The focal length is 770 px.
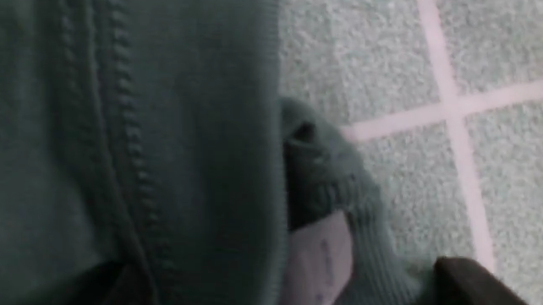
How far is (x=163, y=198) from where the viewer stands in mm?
103

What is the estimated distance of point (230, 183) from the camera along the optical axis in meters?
0.102

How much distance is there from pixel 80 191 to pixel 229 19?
3.1 centimetres

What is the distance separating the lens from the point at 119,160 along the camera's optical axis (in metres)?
0.101

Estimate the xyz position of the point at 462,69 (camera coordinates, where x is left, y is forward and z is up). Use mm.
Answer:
(-29, 118, 13)

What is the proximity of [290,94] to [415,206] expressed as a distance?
0.027 m

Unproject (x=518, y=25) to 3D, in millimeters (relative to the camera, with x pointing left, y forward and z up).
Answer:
(-38, 117, 19)

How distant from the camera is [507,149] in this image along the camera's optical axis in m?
0.120

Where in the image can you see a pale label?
[319, 272]

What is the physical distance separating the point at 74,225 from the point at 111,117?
0.017 metres

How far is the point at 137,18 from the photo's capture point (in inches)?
3.95

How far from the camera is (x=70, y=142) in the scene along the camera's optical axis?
10.4 cm

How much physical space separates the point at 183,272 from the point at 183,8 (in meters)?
0.036

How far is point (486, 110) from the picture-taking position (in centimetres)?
11.9

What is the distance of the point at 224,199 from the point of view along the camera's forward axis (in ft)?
0.336
